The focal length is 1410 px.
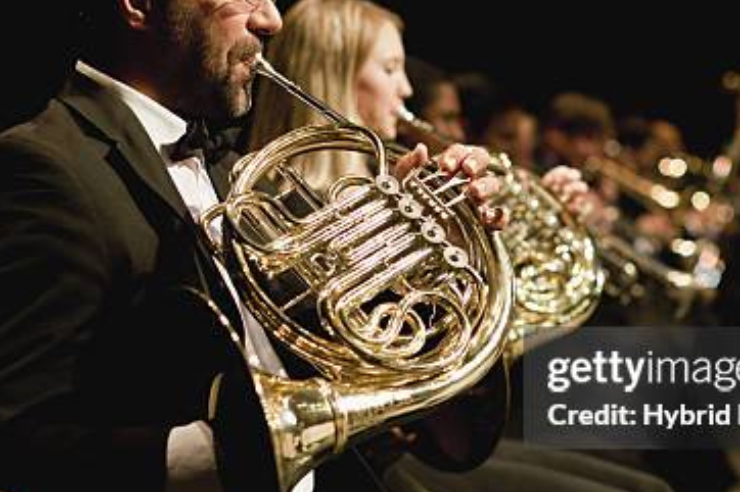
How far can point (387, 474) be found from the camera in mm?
2443

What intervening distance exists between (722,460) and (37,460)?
3391mm

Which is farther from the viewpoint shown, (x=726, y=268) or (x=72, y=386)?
(x=726, y=268)

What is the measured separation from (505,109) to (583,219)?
2051 mm

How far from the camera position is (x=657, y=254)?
5.20m

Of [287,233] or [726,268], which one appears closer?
[287,233]

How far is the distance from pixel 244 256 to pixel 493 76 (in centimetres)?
491

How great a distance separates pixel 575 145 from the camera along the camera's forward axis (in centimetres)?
538

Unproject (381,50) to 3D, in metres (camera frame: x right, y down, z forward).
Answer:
(0.02, -0.37, 2.65)

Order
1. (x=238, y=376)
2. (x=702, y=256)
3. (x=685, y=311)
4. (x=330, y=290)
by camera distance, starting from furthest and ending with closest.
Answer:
1. (x=702, y=256)
2. (x=685, y=311)
3. (x=330, y=290)
4. (x=238, y=376)

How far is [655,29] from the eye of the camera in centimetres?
705

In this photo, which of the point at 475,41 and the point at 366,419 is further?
the point at 475,41

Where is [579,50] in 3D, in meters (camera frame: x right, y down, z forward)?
(1.03, -0.96, 6.90)

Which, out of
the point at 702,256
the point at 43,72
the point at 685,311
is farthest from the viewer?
the point at 702,256

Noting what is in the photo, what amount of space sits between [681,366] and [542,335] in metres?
1.48

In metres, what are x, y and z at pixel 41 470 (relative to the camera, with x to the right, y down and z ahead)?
(-0.34, 0.24, 1.49)

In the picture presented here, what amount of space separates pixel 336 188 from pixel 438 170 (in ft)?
0.49

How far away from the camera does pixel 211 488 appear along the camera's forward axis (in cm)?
152

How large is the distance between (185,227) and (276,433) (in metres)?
0.36

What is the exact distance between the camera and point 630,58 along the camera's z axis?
7.15 m

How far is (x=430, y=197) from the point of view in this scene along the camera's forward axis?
1.86m

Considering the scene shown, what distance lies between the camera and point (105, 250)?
1581mm

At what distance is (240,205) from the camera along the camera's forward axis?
1.69m
